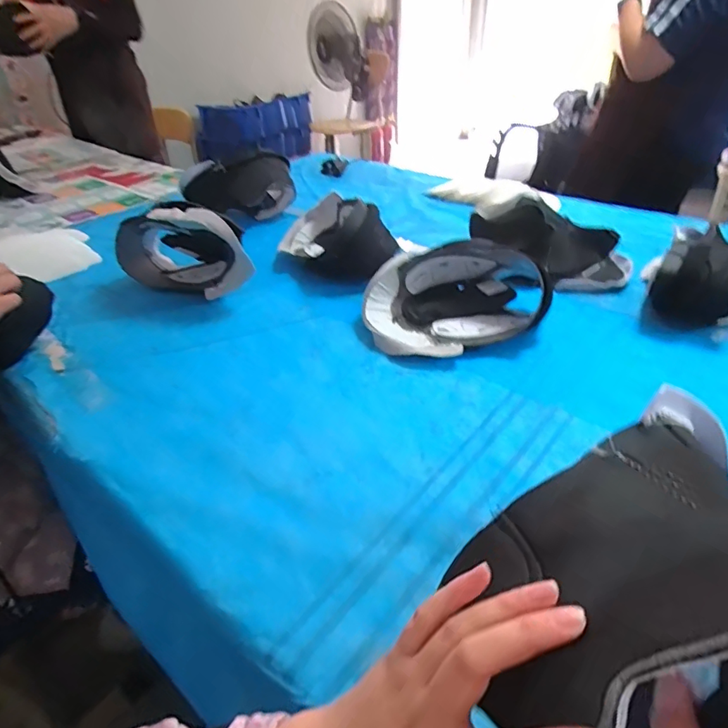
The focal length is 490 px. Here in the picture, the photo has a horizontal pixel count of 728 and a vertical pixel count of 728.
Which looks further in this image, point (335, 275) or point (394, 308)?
point (335, 275)

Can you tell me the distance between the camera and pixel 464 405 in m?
0.614

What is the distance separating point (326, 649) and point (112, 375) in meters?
0.506

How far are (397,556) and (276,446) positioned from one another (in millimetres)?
198

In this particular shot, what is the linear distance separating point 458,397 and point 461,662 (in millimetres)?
423

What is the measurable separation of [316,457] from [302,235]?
61.6cm

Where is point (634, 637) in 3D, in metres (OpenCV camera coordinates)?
(0.113, 0.114, 0.206)

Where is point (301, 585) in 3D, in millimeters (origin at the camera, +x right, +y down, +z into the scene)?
(-56, 199, 443)

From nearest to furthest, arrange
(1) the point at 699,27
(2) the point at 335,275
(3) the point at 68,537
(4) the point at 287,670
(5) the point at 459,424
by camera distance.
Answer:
(4) the point at 287,670
(5) the point at 459,424
(3) the point at 68,537
(2) the point at 335,275
(1) the point at 699,27

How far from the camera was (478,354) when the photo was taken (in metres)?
0.686

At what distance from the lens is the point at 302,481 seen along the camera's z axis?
0.534 m

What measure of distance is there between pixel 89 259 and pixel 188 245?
15.86 inches

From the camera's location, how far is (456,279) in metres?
0.780

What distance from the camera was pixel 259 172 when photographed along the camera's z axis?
3.828 ft

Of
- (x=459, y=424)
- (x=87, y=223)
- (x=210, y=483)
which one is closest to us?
(x=210, y=483)

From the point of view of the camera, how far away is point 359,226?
0.860m

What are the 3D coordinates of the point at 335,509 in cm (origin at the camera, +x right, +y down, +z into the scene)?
(-2.9, 14.9, 50.4)

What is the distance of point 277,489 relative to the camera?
1.726ft

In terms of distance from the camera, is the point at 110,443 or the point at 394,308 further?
the point at 394,308

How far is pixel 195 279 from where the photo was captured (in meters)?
0.932

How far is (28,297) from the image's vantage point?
0.715 meters

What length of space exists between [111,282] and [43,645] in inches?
29.77

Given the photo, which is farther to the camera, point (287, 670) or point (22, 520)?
point (22, 520)
